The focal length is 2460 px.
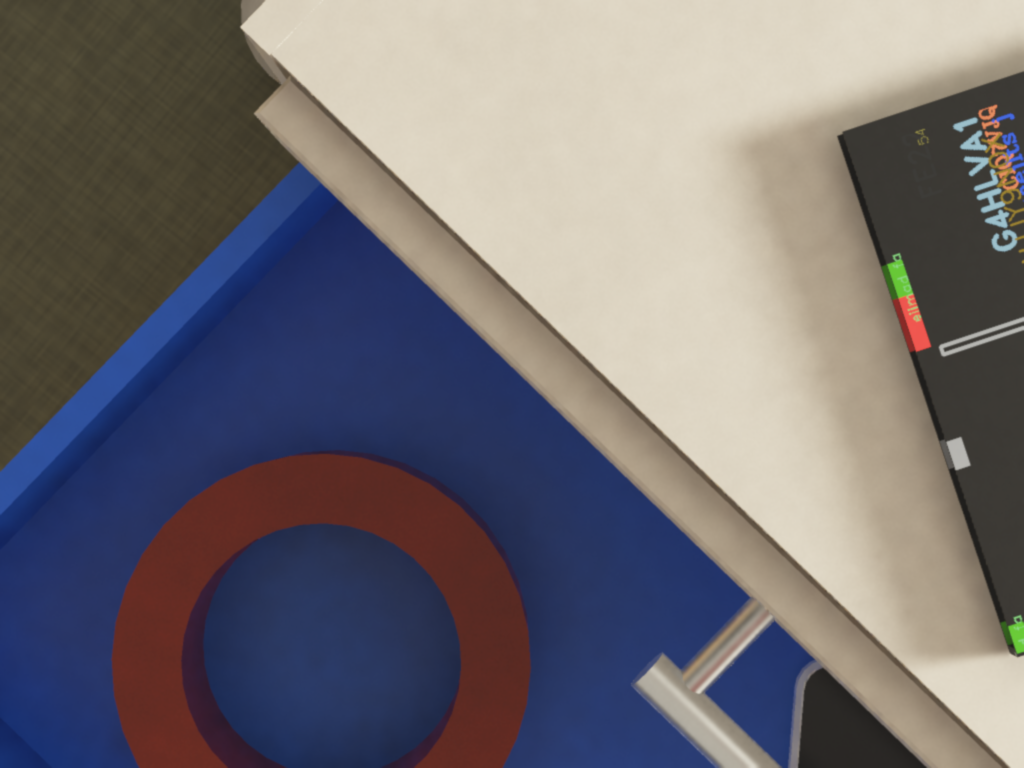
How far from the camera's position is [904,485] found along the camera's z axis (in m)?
0.543

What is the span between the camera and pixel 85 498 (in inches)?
28.23

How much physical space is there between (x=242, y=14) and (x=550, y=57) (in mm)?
434

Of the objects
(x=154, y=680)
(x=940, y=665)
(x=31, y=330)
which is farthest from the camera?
(x=31, y=330)

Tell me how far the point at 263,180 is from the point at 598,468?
1.063 ft

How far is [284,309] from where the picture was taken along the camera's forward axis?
717mm

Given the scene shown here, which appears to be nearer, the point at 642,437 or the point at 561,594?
the point at 642,437

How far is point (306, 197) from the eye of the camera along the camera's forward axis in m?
0.657

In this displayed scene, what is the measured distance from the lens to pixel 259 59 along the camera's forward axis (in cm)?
95.5

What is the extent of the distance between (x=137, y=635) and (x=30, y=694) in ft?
0.214

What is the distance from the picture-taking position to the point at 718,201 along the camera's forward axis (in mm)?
543

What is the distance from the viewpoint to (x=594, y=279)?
0.543 metres

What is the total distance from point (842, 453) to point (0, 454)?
1.746ft

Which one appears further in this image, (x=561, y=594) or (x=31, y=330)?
(x=31, y=330)

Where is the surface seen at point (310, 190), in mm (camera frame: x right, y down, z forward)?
(-54, -52, 657)

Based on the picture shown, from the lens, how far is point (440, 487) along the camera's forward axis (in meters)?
0.689

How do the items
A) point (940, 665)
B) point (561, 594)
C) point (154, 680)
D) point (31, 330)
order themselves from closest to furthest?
point (940, 665) → point (154, 680) → point (561, 594) → point (31, 330)

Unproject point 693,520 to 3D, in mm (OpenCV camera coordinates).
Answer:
(41, 31, 553)

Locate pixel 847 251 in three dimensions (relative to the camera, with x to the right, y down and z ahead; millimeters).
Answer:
(74, -29, 543)

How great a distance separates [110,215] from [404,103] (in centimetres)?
47.4

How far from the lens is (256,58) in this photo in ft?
3.141

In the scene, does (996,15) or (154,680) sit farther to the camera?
(154,680)

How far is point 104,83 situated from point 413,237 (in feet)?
1.553
